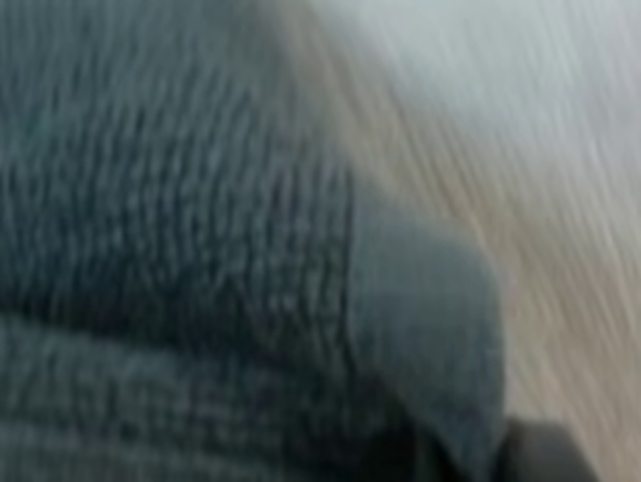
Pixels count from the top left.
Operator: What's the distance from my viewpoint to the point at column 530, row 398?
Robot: 267 mm
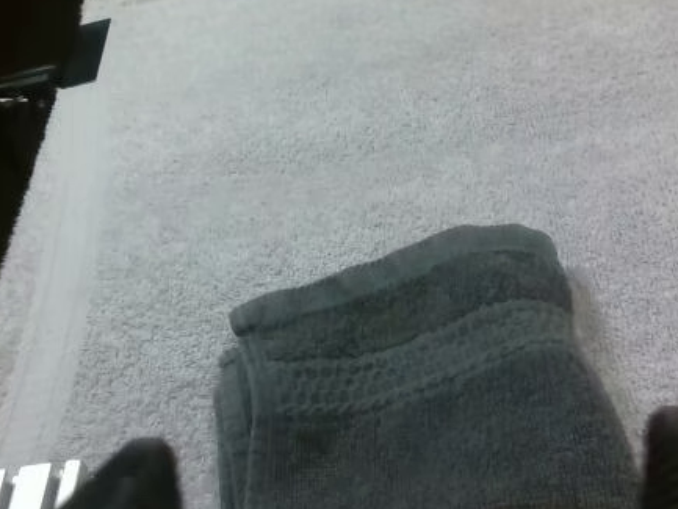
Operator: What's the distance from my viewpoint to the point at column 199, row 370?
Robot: 411 mm
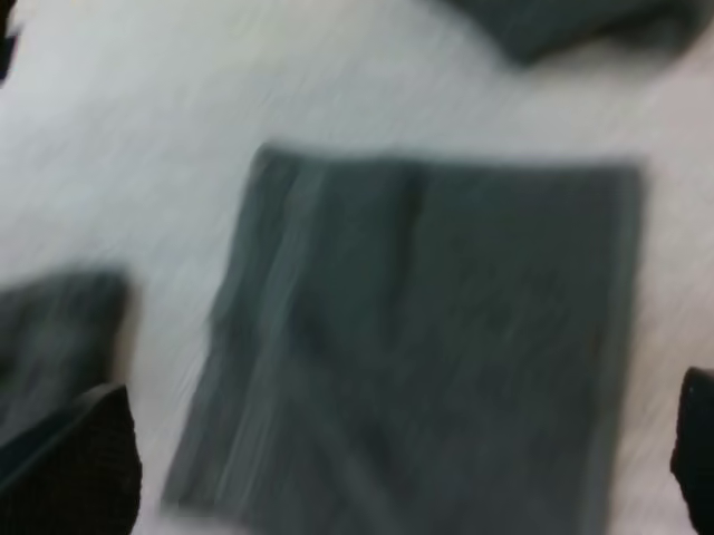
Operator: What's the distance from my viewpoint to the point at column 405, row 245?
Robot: 426 mm
